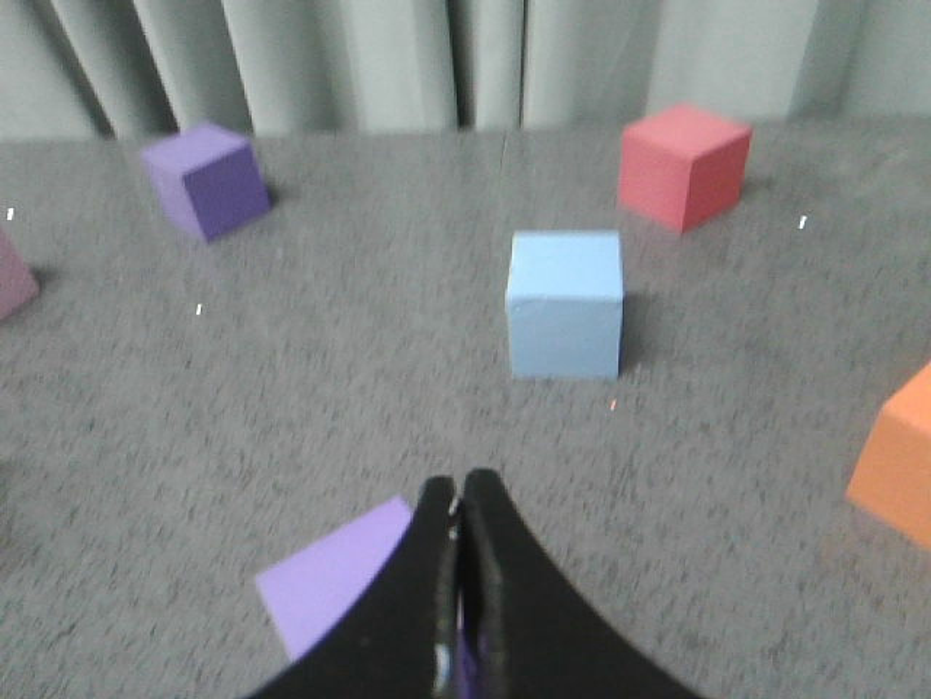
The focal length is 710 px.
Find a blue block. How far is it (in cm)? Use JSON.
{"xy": [568, 273], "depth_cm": 38.4}
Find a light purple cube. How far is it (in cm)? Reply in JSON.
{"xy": [205, 175], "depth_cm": 51.8}
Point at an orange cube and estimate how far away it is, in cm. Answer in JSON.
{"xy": [890, 484], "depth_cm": 31.1}
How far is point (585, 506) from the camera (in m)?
0.34
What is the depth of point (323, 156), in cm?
63.4
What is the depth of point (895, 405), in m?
0.30
